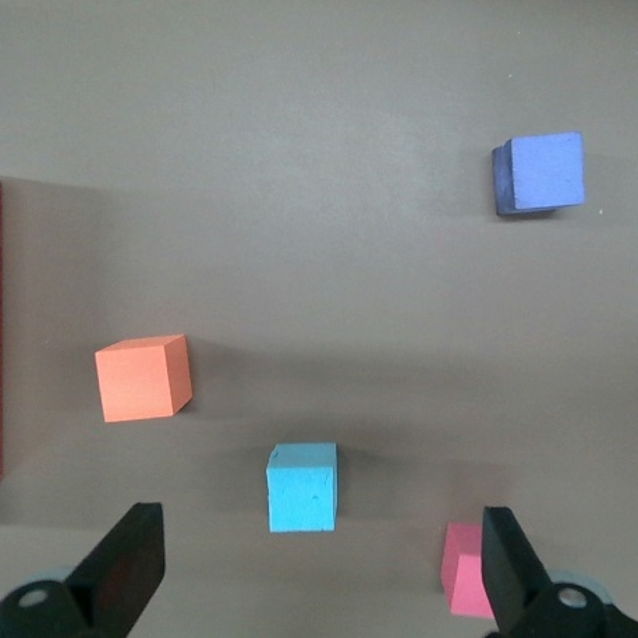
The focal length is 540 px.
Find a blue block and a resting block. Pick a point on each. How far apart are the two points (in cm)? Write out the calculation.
Blue block: pixel (301, 474), depth ~ 47.0 cm
Resting block: pixel (461, 559), depth ~ 48.5 cm
Offset in the image plane ~ 16.4 cm
Depth offset = 48.5 - 47.0 = 1.5 cm
Distance = sqrt(offset in the image plane**2 + depth offset**2) = sqrt(16.4**2 + 1.5**2) = 16.5 cm
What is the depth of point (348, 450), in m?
0.53
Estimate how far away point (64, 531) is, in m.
0.54
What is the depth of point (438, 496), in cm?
54.0
